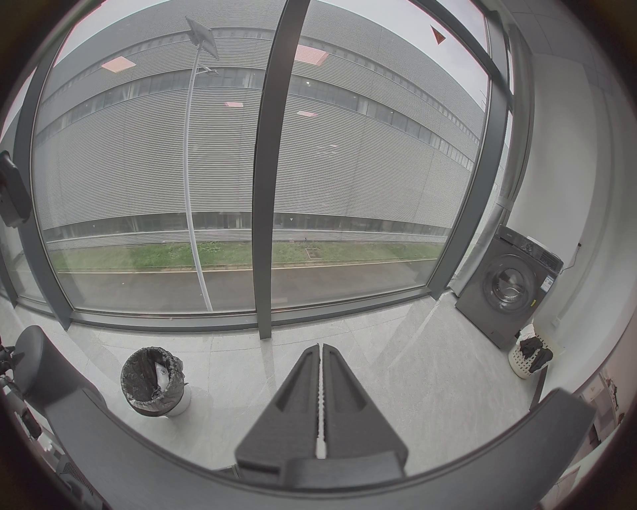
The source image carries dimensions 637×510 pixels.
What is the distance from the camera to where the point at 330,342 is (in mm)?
911
